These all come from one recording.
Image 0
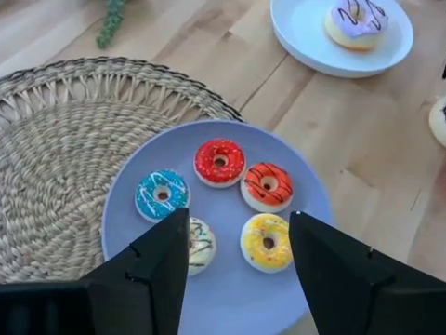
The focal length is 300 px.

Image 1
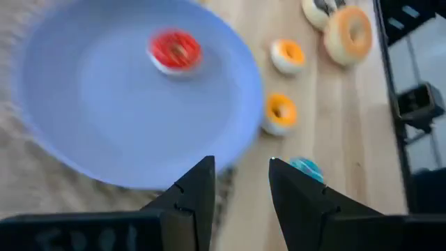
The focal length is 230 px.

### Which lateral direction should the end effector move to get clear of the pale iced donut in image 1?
left

